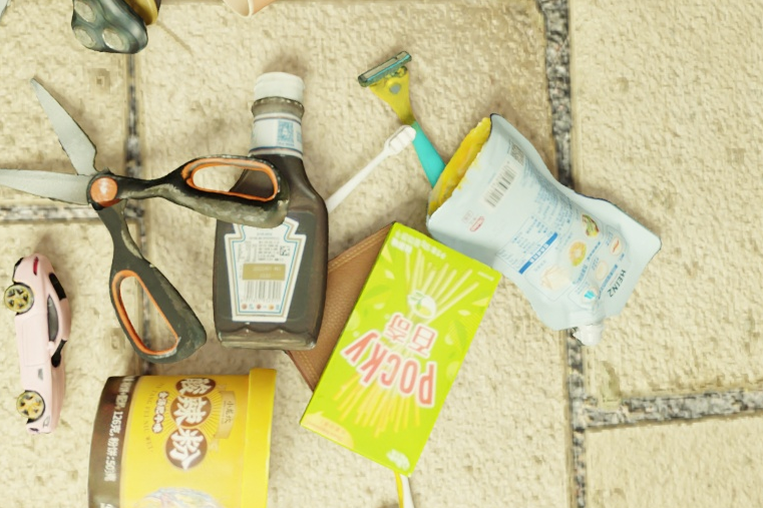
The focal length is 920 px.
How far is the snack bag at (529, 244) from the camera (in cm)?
69.8
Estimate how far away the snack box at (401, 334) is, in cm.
64.2
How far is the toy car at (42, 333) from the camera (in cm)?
62.5
